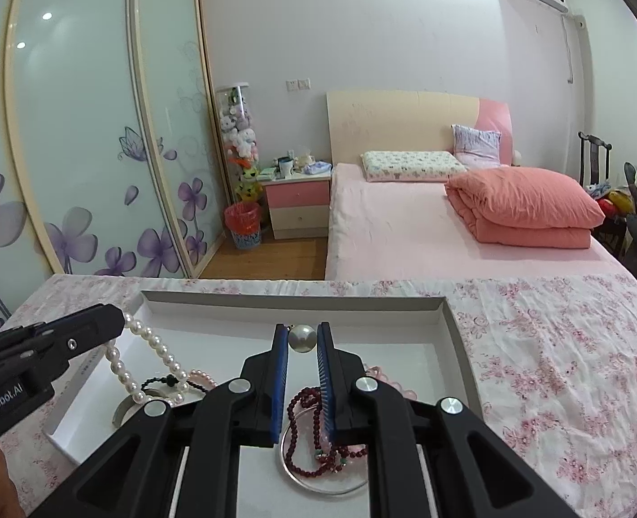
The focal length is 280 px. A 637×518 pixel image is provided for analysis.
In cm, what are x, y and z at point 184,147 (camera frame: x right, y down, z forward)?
(-85.0, -72.3, 152.1)

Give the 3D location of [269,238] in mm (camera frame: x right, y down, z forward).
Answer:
(-369, -155, 2066)

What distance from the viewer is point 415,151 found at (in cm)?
185.4

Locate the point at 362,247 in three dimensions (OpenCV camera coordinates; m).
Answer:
(0.160, -0.041, 0.995)

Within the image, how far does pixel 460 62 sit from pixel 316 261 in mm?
1895

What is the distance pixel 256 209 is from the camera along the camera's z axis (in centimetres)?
189.7

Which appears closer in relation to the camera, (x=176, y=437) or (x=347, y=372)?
(x=176, y=437)

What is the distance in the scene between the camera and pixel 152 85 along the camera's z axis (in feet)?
3.659

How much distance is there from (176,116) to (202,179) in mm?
510

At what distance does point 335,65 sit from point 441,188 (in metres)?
1.166

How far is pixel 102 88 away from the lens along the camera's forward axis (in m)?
0.787

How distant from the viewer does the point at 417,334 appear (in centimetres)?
23.6

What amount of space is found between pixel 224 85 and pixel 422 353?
2.255 metres

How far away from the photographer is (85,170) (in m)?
0.796

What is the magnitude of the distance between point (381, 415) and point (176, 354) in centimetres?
23.7

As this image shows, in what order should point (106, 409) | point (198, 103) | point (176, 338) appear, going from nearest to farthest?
point (106, 409)
point (176, 338)
point (198, 103)

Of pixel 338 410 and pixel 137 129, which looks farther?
pixel 137 129

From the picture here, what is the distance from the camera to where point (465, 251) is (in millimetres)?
916

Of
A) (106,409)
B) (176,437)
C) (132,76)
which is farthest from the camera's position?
(132,76)

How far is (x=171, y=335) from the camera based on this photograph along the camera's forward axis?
0.847 ft

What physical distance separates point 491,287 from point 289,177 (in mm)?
1687

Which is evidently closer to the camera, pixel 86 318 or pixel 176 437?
pixel 176 437

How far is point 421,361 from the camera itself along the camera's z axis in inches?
8.40
